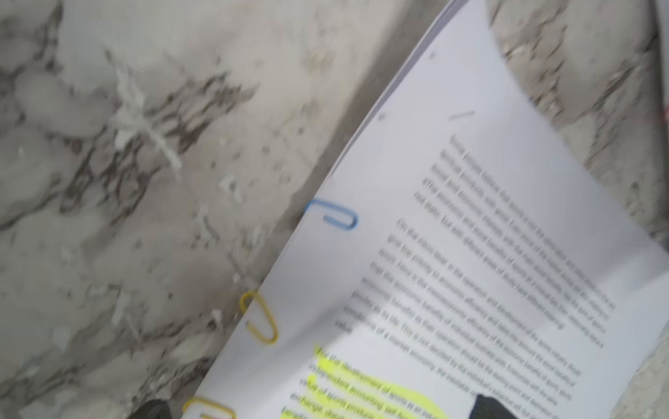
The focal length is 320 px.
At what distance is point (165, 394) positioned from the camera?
10.5 centimetres

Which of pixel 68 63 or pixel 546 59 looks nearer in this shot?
pixel 68 63

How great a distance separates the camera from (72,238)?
94 mm

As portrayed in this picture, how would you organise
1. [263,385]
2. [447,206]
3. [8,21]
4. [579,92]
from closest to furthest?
[8,21]
[263,385]
[447,206]
[579,92]

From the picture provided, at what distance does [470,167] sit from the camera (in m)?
0.143

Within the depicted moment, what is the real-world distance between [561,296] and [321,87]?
154mm

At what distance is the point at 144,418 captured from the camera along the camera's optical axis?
0.252ft

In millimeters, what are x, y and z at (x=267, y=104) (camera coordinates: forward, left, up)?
(112, 24, 34)

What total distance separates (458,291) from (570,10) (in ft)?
0.417

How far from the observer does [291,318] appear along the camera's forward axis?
0.392ft

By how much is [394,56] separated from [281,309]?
10.0 centimetres

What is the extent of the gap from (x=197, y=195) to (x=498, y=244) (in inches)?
5.18

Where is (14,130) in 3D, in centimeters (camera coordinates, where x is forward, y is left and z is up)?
(8.8, 9.3, 2.2)

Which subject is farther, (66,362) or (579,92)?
(579,92)

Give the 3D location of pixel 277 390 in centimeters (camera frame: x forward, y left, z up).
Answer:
(11.9, 2.3, -6.6)

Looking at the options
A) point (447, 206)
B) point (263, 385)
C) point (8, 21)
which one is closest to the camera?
point (8, 21)

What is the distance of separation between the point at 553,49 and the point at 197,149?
0.158 metres

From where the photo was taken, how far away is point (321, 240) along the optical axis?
0.122m

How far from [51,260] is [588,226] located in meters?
0.229

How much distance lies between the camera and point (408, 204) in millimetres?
133

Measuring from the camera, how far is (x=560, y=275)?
0.166m

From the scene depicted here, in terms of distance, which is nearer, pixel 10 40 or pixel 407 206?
pixel 10 40

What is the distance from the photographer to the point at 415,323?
0.139 m
